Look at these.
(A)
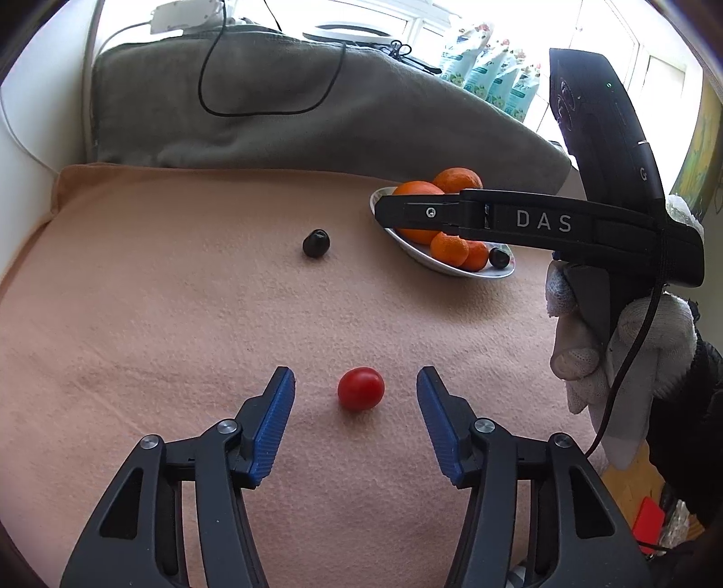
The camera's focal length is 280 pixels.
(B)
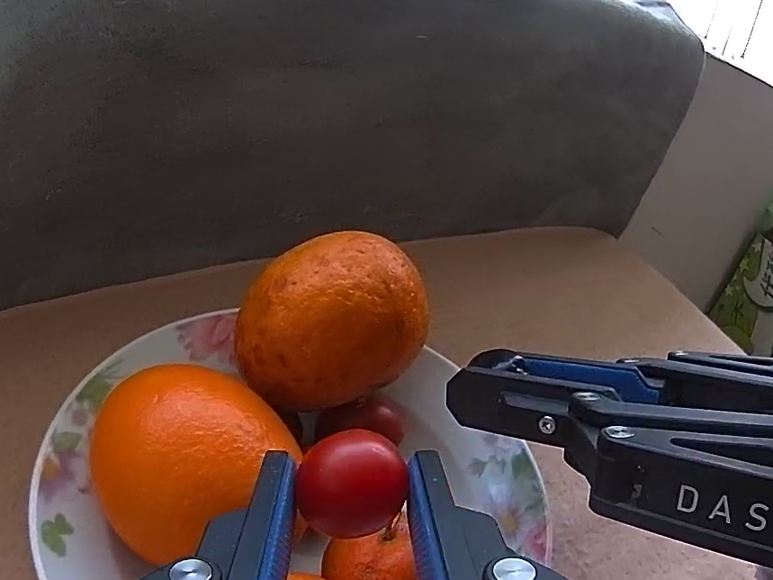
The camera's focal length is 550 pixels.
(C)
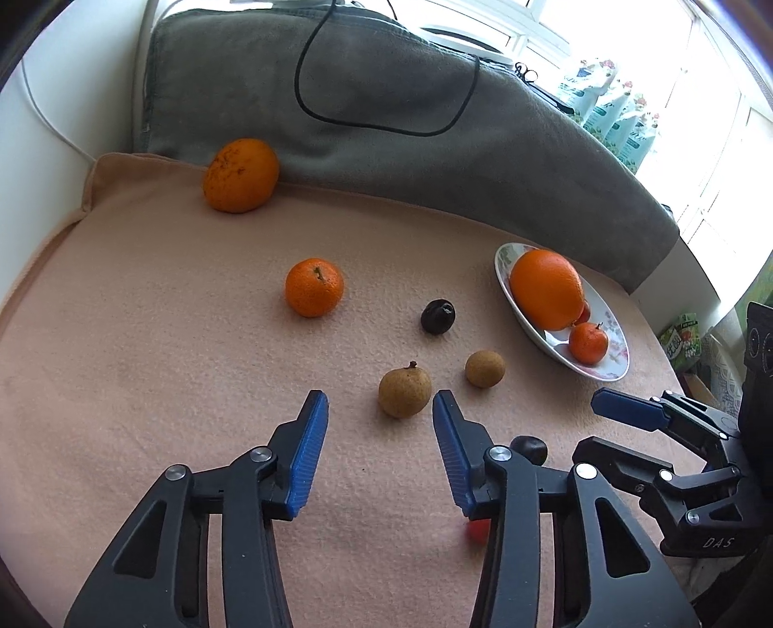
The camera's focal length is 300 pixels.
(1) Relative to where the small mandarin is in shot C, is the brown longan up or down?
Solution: down
